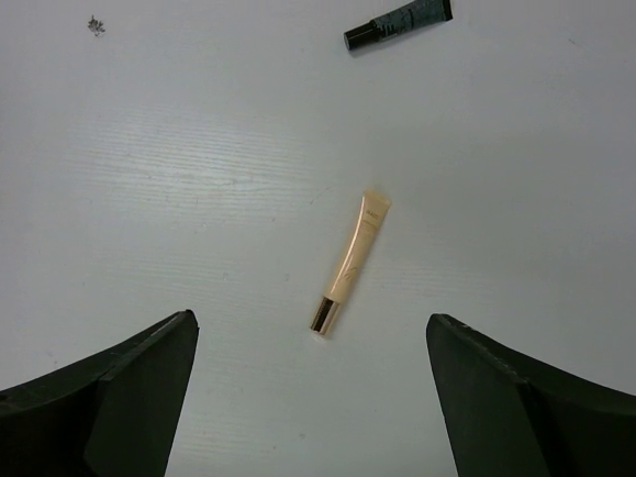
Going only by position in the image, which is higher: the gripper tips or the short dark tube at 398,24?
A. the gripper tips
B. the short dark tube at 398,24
B.
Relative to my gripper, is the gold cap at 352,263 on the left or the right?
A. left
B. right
B.
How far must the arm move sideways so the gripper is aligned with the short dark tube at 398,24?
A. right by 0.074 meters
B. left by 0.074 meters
A.
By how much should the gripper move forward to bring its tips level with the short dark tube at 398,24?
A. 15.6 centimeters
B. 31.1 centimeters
B.
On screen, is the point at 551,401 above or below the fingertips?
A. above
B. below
B.
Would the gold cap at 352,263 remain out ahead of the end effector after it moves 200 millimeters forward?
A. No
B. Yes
A.
